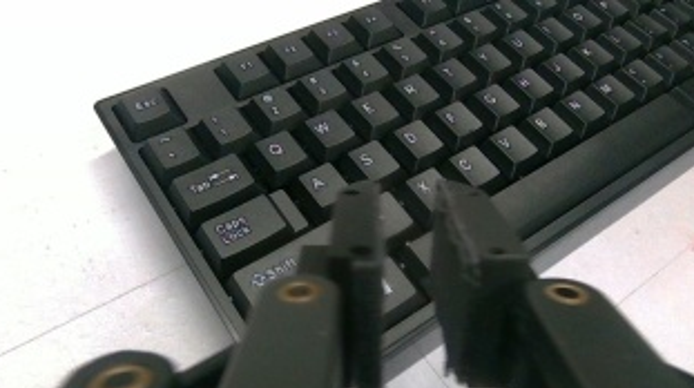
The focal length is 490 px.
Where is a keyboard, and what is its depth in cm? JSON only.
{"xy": [534, 99], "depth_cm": 18.1}
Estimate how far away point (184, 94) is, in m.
0.169
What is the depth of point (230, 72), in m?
0.173
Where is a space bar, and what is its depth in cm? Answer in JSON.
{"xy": [558, 186], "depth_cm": 16.4}
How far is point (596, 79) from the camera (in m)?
0.197
